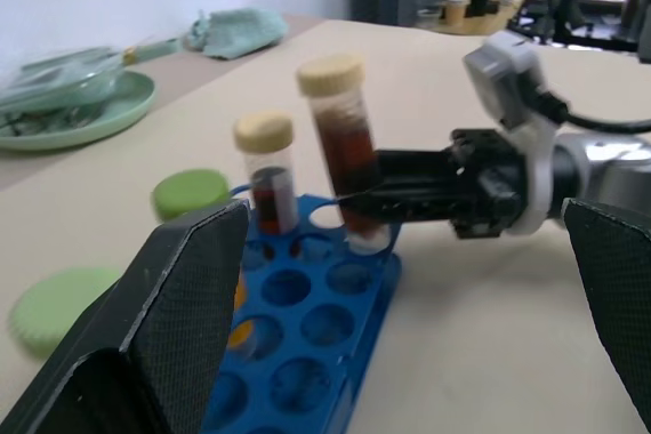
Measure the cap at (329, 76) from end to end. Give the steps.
True span ≈ 3.2 cm
Edge pixels: (300, 85), (364, 66)
Span in pixels = √((364 - 300)² + (85 - 66)²) = 67 px
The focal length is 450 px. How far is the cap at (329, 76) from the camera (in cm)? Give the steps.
Distance = focal length × true span / span in pixels = 450 × 3.2 / 67 = 21.5 cm
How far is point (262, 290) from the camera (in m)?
0.248
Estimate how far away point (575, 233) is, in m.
0.097
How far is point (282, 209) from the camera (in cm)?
27.9
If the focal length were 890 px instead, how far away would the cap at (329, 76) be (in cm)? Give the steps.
Distance = focal length × true span / span in pixels = 890 × 3.2 / 67 = 42.5 cm
